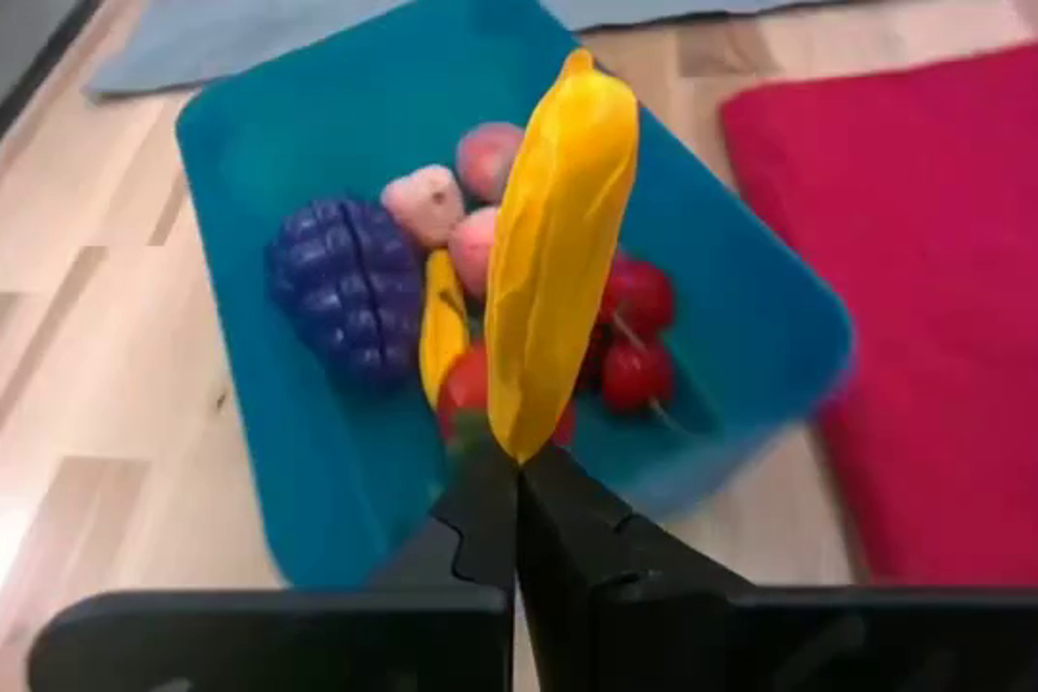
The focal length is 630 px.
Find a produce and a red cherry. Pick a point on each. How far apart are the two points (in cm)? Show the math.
Produce: pixel (343, 262), depth: about 18.9 cm
Red cherry: pixel (637, 368), depth: about 18.2 cm
Offset across the image: about 9.2 cm
Depth offset = 18.9 - 18.2 = 0.7 cm
Distance = sqrt(offset across the image^2 + depth offset^2) = sqrt(9.2^2 + 0.7^2) = 9.2 cm
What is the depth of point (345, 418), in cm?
20.5
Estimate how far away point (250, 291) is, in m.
0.21
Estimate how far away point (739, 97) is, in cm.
24.8
